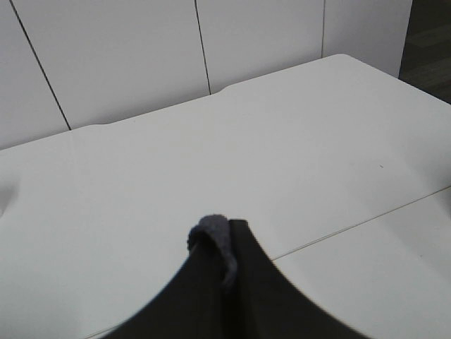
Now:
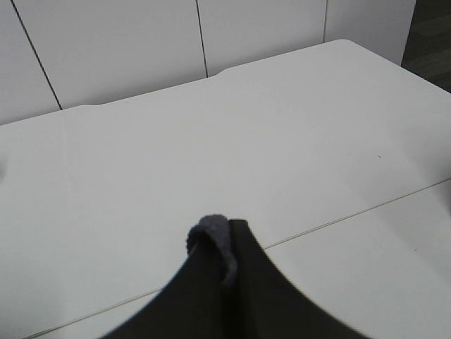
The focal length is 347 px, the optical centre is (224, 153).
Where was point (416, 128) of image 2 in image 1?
[416, 138]
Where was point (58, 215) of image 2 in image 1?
[71, 232]
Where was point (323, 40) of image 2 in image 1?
[322, 55]
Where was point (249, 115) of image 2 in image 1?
[252, 130]
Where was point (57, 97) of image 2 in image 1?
[65, 117]
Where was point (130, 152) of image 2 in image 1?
[139, 168]
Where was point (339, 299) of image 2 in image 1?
[348, 306]
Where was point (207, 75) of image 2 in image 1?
[210, 93]
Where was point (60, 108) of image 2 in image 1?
[69, 128]
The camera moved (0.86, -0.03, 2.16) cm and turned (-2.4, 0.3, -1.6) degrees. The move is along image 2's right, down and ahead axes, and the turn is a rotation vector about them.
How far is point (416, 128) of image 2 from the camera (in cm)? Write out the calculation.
Match in image 1: (416, 138)
Lens distortion: small
With the camera's turn undone = (416, 138) rotated by (2.4, -0.3, 1.6) degrees = (415, 129)
Parallax in x = 415 − 416 = -1 px, too small to triangulate
Depth by eye ≈ 69.7 cm
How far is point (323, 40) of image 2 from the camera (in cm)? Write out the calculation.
Match in image 1: (322, 55)
Lens distortion: small
With the camera's turn undone = (322, 55) rotated by (2.4, -0.3, 1.6) degrees = (324, 42)
Parallax in y = 42 − 40 = 2 px, too small to triangulate
Depth by eye ≈ 111.8 cm
